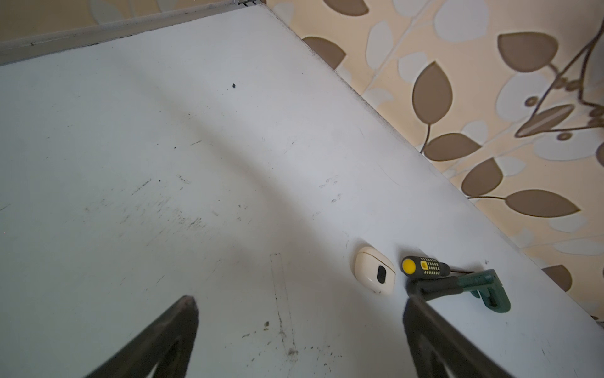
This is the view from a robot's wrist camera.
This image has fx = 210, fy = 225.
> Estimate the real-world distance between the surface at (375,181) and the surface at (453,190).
254 millimeters
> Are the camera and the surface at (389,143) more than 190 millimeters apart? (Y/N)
Y
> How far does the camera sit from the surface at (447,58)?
386 millimeters
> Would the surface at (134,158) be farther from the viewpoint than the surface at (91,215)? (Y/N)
Y
